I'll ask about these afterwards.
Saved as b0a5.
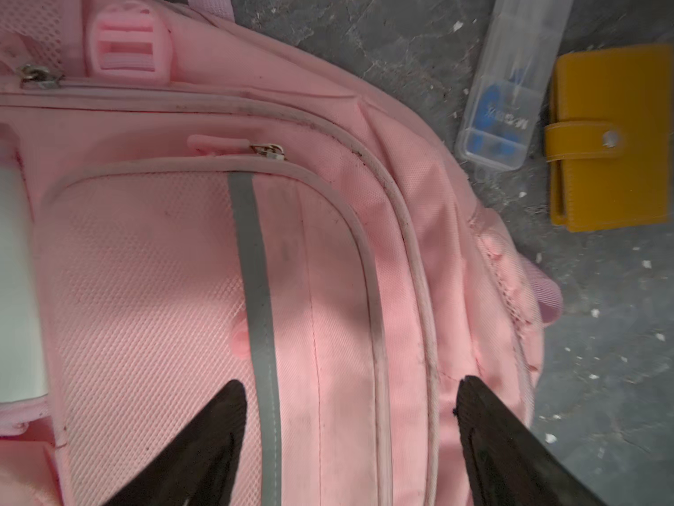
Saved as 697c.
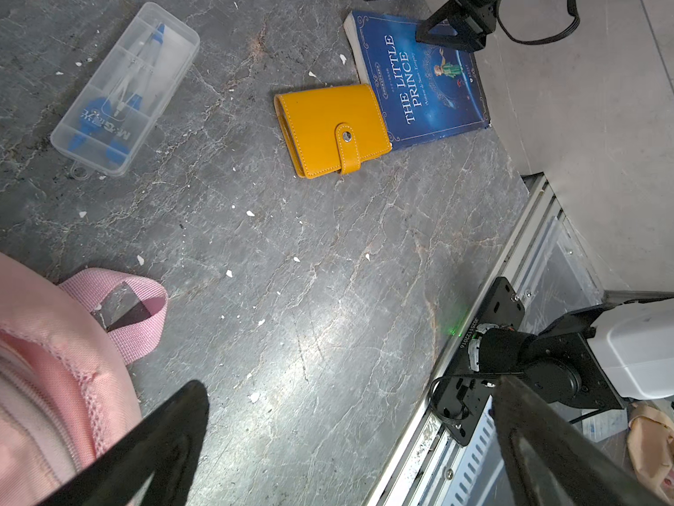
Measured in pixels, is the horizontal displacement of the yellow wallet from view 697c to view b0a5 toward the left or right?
Right
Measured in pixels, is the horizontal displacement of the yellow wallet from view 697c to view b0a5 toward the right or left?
Right
